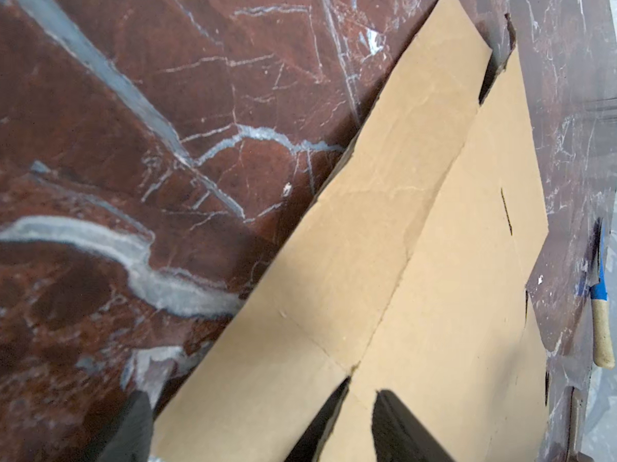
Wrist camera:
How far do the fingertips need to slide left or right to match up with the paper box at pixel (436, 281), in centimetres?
That's 9.5 centimetres to the right.
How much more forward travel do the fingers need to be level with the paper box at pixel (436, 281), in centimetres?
Around 8.7 centimetres forward.
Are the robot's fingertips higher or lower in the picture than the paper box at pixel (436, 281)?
In the picture, the robot's fingertips appear lower than the paper box at pixel (436, 281).
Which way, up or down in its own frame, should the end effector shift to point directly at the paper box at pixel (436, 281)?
You'd move down.
